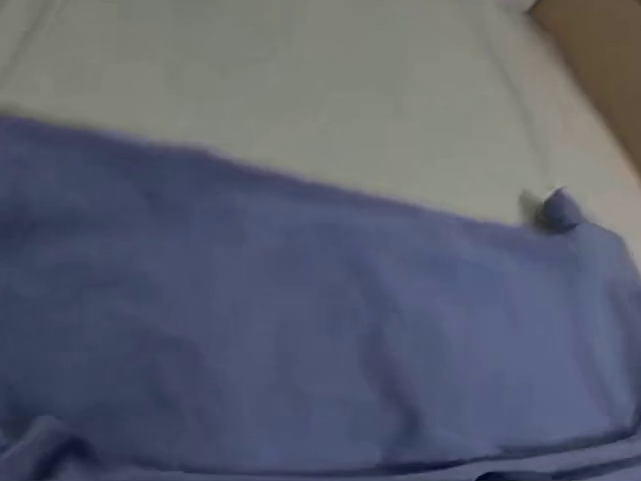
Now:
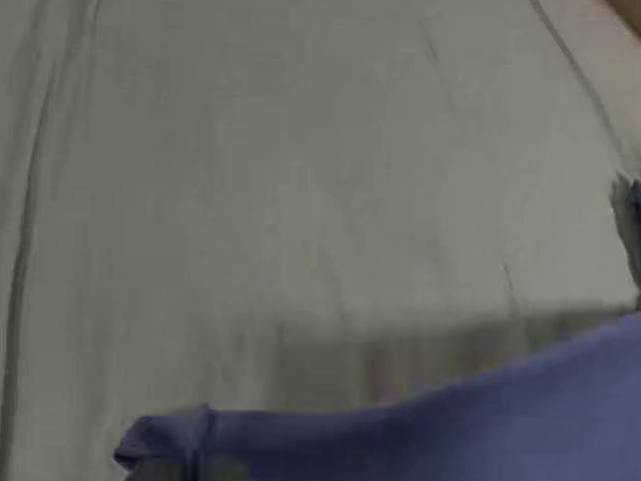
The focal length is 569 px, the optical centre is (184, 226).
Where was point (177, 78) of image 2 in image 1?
[120, 101]
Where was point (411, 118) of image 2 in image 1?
[358, 179]
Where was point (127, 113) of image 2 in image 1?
[59, 127]
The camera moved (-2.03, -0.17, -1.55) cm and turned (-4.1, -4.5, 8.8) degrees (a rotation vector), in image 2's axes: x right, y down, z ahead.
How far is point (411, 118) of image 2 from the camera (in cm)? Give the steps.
In image 1: (358, 179)
Lens distortion: too large to triangulate
Depth ≈ 36.6 cm
